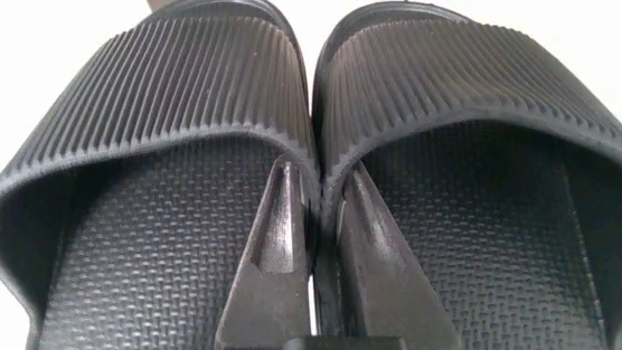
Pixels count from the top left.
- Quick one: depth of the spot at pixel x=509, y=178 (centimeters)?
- approx. 15.6 cm
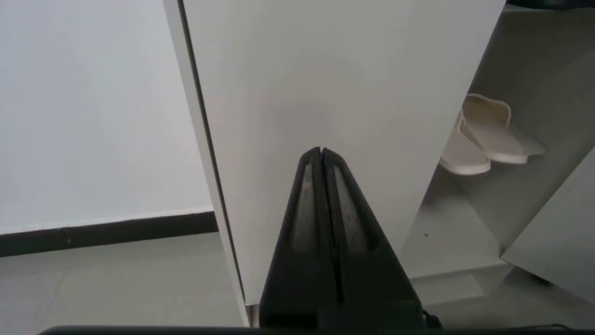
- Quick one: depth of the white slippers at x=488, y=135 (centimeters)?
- approx. 46.3 cm
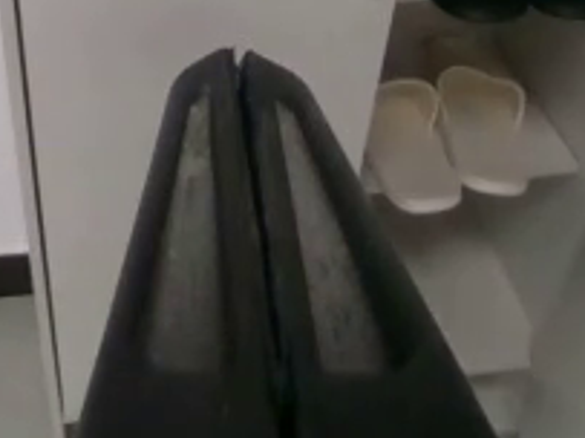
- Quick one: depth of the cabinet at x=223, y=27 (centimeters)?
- approx. 59.5 cm
